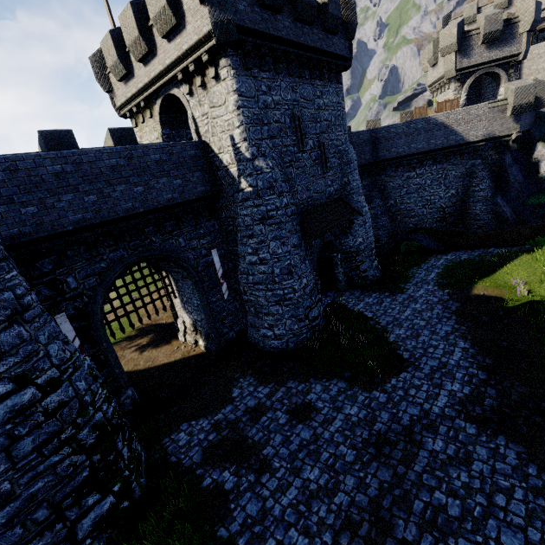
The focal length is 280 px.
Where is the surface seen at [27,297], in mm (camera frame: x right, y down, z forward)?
(-6493, 653, 7289)

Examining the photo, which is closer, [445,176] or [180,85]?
[180,85]

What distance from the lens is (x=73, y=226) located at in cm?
993

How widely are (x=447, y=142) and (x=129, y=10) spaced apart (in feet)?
75.1

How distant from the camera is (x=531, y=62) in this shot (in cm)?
3146

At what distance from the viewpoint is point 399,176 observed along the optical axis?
24374 millimetres

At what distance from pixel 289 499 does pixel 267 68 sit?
16.3 m

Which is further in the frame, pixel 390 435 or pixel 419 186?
pixel 419 186

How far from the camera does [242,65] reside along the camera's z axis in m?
11.6

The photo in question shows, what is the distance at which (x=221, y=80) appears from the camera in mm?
11774

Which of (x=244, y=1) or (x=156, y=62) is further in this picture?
(x=156, y=62)

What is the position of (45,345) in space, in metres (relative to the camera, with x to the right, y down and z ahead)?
(-6.09, 1.96, 7.39)

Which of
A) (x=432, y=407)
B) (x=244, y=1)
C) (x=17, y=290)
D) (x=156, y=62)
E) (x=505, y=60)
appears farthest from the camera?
(x=505, y=60)

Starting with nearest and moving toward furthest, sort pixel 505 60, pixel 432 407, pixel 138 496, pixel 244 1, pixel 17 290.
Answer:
pixel 17 290 < pixel 138 496 < pixel 432 407 < pixel 244 1 < pixel 505 60

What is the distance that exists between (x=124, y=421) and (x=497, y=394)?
13.3 meters

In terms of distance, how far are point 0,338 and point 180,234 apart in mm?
8140

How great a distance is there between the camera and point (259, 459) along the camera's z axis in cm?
938

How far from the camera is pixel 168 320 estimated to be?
21.9 metres

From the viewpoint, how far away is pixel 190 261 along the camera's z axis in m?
14.2

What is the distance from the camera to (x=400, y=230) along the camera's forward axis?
85.5 ft

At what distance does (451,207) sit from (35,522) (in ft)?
100

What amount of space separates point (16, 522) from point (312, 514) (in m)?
7.36

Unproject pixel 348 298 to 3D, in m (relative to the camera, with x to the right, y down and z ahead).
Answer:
(5.10, 1.72, 18.71)
